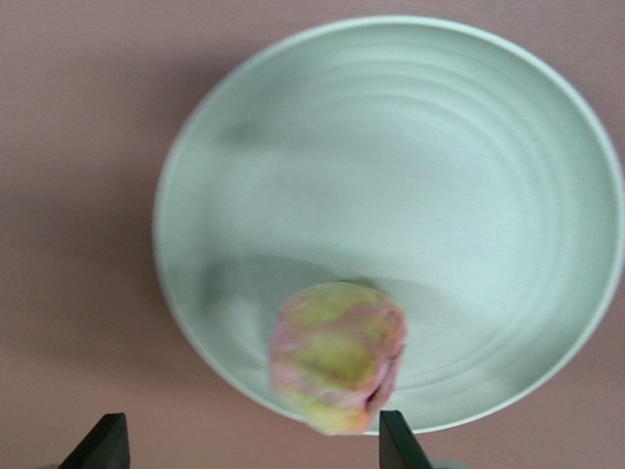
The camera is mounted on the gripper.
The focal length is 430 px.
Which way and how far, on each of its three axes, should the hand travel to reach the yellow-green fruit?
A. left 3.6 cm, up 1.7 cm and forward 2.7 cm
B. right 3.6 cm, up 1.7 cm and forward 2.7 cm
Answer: B
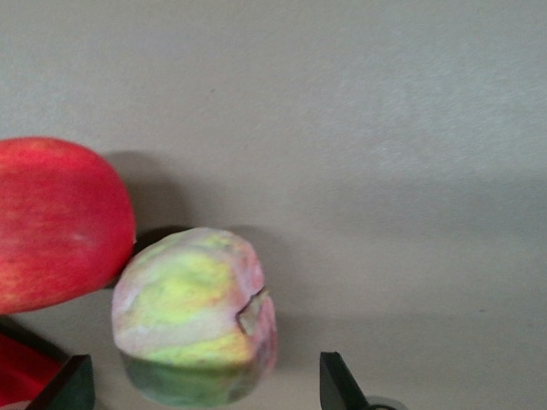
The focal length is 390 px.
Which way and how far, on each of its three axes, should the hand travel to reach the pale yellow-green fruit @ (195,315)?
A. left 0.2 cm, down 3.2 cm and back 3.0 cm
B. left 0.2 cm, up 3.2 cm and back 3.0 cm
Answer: B
